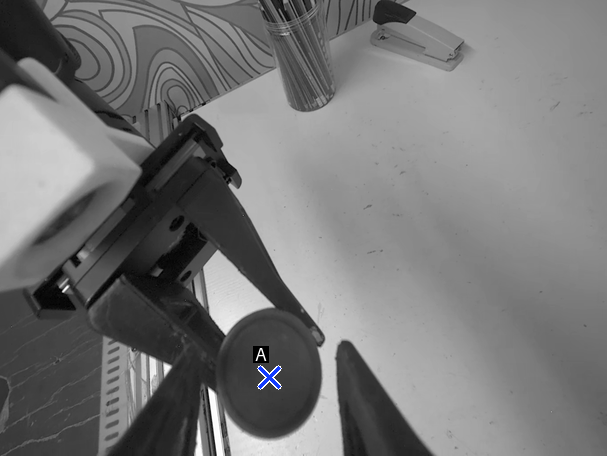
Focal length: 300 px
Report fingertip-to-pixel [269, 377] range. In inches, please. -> roughly 0.2 in
